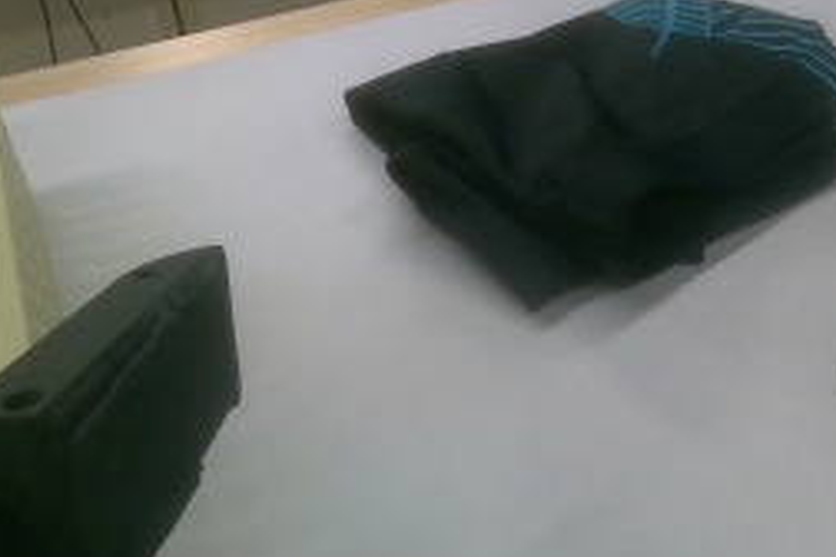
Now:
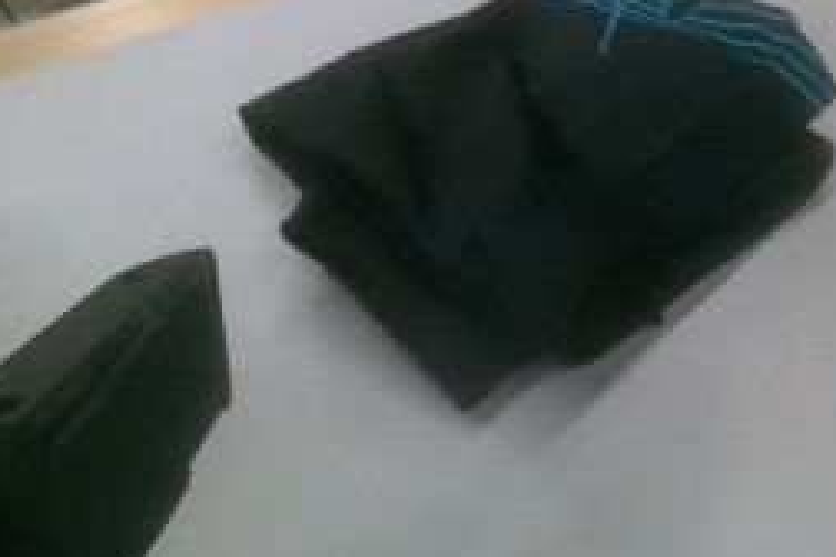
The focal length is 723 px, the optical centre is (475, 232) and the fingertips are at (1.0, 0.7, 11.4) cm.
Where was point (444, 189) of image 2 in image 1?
[521, 142]
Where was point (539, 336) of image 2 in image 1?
[599, 246]
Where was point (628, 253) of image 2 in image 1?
[675, 187]
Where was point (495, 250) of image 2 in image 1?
[564, 180]
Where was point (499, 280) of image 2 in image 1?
[567, 200]
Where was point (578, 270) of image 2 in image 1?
[633, 194]
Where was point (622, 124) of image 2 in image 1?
[670, 106]
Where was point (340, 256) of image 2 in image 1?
[435, 186]
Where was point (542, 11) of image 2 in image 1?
[603, 30]
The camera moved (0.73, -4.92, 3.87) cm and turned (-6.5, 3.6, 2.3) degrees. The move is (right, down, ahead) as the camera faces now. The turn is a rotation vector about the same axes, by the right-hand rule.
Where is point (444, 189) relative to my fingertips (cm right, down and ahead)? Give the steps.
Same point in image 1: (521, 142)
Lens distortion: small
Without the rotation = (521, 142) rotated by (6.5, -3.6, -2.3) degrees = (471, 56)
Shift in y = 56 - 189 = -133 px
Pixels from centre = 56 - 232 = -176 px
Depth = (focal length * move down - pixels from centre * move ahead) / shift = (723 * (-4.92) - (-176) * 3.87) / (-133) = (-3557.16 - (-681.12)) / (-133) = -2876.04 / (-133) = 21.6 cm
Right of the camera = (x - centre x) * depth / focal length = (444 - 475) * 21.6 / 723 = -0.9 cm
Down from the camera = (y - centre y) * depth / focal length = (189 - 232) * 21.6 / 723 = -1.3 cm
From the fingertips = (right, down, depth) - fingertips = (-0.9, -1.3, 21.6) - (1.0, 0.7, 11.4) = (-1.9, -2.0, 10.2) cm
Between the fingers? no
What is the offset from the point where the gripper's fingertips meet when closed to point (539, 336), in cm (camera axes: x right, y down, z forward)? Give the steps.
Same point in image 1: (599, 246)
Lens distortion: small
Without the rotation = (599, 246) rotated by (6.5, -3.6, -2.3) degrees = (552, 160)
Shift in y = 160 - 336 = -176 px
Pixels from centre = 160 - 232 = -72 px
Depth = (focal length * move down - pixels from centre * move ahead) / shift = (723 * (-4.92) - (-72) * 3.87) / (-176) = (-3557.16 - (-278.64)) / (-176) = -3278.52 / (-176) = 18.6 cm
Right of the camera = (x - centre x) * depth / focal length = (539 - 475) * 18.6 / 723 = 1.6 cm
Down from the camera = (y - centre y) * depth / focal length = (336 - 232) * 18.6 / 723 = 2.7 cm
From the fingertips = (right, down, depth) - fingertips = (1.6, 2.7, 18.6) - (1.0, 0.7, 11.4) = (0.6, 2.0, 7.2) cm
Between the fingers? no
